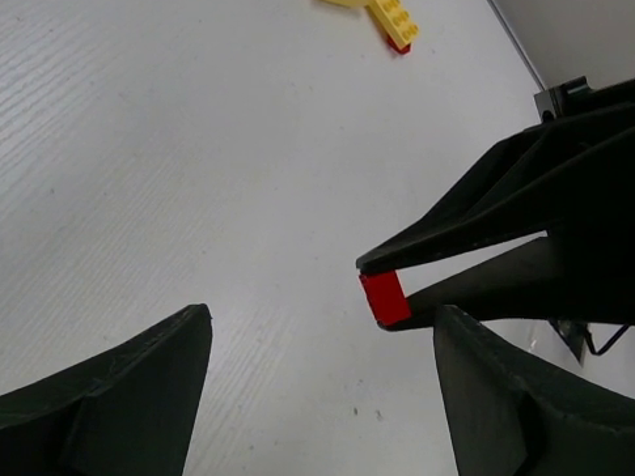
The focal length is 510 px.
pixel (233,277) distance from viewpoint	359 mm
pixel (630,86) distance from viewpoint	160 mm
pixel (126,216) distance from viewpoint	319 mm
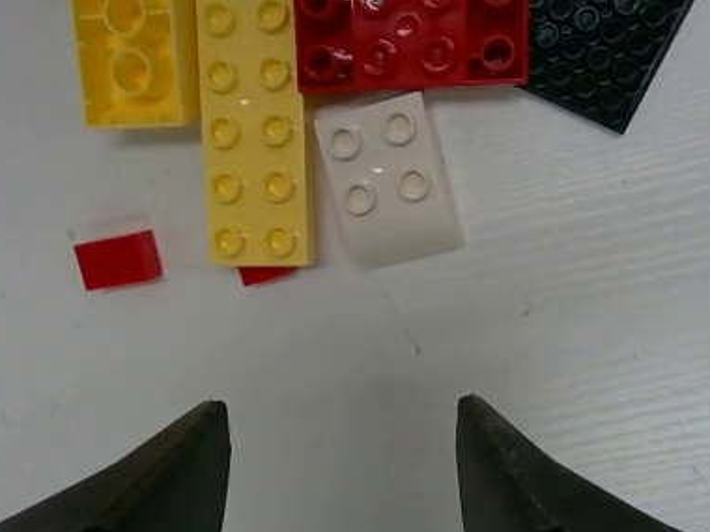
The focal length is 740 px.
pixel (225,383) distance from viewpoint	254 mm
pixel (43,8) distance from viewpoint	239 mm
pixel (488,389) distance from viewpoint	236 mm
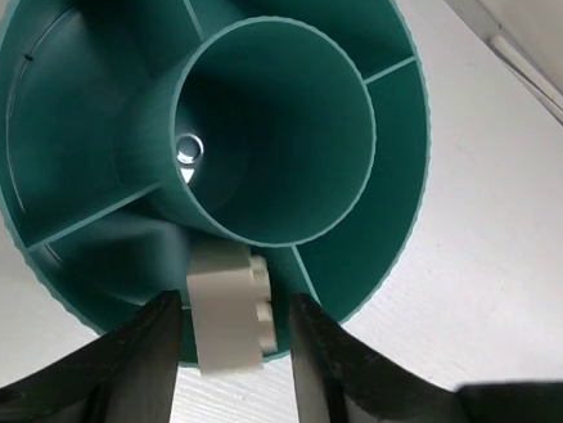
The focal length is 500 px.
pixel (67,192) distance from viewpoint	199 mm
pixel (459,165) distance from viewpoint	327 mm
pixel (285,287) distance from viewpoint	177 mm
